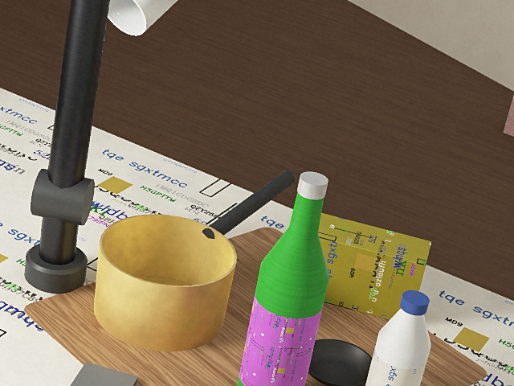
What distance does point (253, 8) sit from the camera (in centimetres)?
443.2

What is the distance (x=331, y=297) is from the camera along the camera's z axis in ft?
5.38

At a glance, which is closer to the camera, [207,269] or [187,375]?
[187,375]

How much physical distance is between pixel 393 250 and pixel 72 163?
0.43 meters

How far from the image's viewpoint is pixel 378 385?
4.489 ft

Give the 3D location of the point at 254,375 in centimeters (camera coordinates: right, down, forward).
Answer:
(-0.2, 20.3, 137.2)

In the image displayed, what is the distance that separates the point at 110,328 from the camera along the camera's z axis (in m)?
1.50

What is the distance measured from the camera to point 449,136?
3.71m

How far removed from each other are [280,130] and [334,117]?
0.23 metres

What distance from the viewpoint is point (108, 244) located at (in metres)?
1.55

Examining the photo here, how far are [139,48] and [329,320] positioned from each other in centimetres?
244.1

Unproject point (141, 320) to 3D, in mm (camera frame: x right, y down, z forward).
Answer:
(-137, 152, 1471)

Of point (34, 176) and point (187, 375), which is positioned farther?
point (34, 176)

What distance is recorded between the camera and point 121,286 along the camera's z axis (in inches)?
57.60

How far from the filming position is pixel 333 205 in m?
3.20

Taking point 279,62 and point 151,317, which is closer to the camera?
point 151,317

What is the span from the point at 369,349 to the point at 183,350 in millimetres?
241

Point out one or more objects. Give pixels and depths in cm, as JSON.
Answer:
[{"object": "bowl", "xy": [339, 363], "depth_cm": 152.1}, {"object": "box", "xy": [370, 265], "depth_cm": 160.6}]
